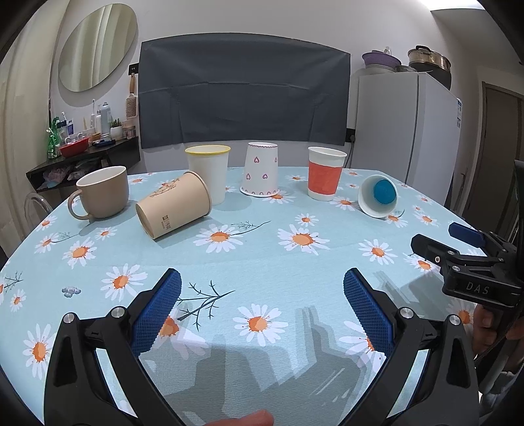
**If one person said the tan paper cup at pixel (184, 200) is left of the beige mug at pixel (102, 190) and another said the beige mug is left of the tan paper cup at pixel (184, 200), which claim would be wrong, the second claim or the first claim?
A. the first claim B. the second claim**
A

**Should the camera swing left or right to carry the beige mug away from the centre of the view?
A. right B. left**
A

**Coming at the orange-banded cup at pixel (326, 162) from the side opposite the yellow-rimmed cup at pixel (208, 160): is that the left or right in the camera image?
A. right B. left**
A

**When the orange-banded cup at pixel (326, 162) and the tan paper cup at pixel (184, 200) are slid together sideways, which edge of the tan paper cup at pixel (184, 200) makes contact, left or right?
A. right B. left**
A

